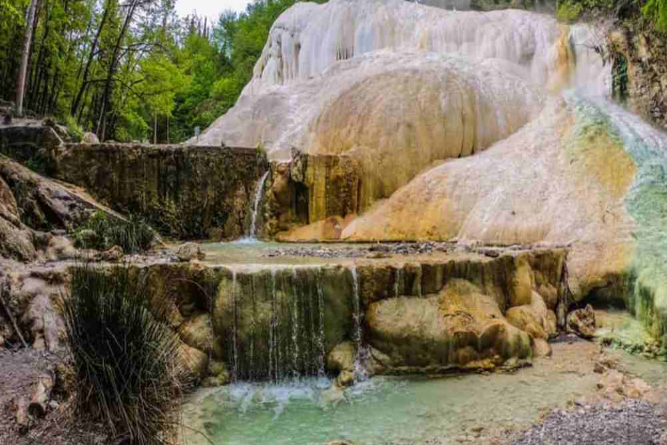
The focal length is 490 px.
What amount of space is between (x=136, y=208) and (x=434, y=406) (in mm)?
8199

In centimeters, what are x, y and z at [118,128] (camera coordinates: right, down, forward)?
(-1011, -441, 2351)

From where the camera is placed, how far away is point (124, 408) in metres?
2.97

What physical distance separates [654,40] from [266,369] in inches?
483

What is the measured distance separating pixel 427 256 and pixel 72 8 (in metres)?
15.2

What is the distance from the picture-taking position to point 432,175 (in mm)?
11267

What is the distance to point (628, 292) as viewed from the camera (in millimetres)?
7105

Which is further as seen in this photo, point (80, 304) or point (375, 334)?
point (375, 334)

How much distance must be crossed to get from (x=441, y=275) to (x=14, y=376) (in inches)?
185

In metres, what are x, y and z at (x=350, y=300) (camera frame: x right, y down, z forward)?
(0.22, 0.98, 6.19)

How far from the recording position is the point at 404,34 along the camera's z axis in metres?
17.8

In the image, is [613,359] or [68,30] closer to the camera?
[613,359]

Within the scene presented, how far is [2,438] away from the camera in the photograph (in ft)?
9.93

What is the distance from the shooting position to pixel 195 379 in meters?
5.40

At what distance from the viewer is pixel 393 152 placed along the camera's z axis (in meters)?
11.8

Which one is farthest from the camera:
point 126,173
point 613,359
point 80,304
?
point 126,173

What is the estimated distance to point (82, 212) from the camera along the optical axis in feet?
27.1

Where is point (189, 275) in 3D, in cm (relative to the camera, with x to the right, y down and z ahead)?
(-170, 63, 588)

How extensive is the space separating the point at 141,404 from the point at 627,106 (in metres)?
14.3

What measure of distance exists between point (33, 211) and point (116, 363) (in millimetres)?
5667

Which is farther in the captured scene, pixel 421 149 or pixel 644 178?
pixel 421 149

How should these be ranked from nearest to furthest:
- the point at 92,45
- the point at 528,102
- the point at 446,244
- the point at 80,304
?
the point at 80,304 < the point at 446,244 < the point at 528,102 < the point at 92,45

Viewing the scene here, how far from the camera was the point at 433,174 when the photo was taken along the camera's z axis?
1130cm
